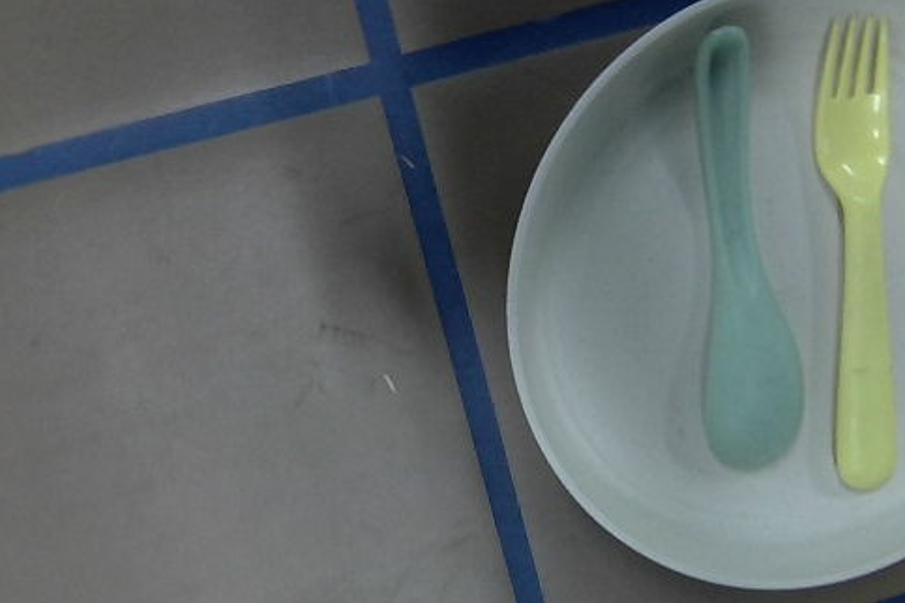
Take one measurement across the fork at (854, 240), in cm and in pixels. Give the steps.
Actual size ≈ 16.0 cm
Opposite edges: (850, 19), (860, 489)
Size in pixels = √((860 − 850)² + (489 − 19)²) = 470 px
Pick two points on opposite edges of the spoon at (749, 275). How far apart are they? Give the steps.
Actual size ≈ 15.2 cm
Opposite edges: (744, 32), (754, 468)
Size in pixels = √((754 − 744)² + (468 − 32)²) = 436 px
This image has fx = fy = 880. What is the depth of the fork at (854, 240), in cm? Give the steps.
Depth = focal length × actual size ÷ size in pixels = 880 × 16.0 ÷ 470 = 30.0 cm
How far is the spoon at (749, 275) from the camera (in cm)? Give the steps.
Depth = focal length × actual size ÷ size in pixels = 880 × 15.2 ÷ 436 = 30.7 cm
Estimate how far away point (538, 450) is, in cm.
31.8
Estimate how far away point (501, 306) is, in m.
0.301
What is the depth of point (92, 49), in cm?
26.3
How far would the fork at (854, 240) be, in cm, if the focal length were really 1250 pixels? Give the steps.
Depth = focal length × actual size ÷ size in pixels = 1250 × 16.0 ÷ 470 = 42.6 cm
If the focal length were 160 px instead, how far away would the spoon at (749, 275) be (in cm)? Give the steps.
Depth = focal length × actual size ÷ size in pixels = 160 × 15.2 ÷ 436 = 5.6 cm
